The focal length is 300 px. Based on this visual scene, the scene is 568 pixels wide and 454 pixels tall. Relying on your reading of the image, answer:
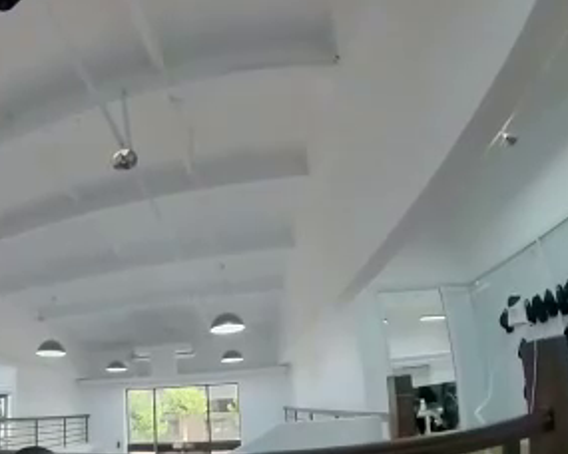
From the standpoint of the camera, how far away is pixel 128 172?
3146 mm

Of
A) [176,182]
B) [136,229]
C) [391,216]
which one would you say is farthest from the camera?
[136,229]

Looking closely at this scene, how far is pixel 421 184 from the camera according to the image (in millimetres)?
1756

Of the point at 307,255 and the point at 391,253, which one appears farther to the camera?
the point at 307,255

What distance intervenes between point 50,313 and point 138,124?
4202mm

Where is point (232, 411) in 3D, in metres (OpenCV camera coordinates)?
(-0.831, 3.596, 5.227)

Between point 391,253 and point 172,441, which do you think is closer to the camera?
point 391,253

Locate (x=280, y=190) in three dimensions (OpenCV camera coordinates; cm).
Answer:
(-4.4, -45.3, 402.3)

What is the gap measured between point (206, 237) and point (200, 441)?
3938mm

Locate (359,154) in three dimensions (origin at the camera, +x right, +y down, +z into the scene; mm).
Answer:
(560, -539, 2460)

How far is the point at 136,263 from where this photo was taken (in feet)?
13.878

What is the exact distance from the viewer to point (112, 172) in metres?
3.057

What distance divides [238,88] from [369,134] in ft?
3.640

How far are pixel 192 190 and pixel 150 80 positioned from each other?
141.4 centimetres

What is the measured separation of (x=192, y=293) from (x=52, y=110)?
12.724 feet

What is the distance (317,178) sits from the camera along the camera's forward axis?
11.397 feet

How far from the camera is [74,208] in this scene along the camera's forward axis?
3161mm

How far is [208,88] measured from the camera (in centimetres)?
253.1

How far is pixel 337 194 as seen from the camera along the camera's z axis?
9.734ft

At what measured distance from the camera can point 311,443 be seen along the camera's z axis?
1875mm

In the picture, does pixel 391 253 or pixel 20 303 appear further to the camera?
pixel 20 303

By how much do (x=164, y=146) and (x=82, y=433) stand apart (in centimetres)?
541.4

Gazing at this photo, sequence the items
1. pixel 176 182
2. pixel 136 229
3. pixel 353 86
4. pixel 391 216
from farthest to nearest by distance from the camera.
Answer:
pixel 136 229
pixel 176 182
pixel 353 86
pixel 391 216
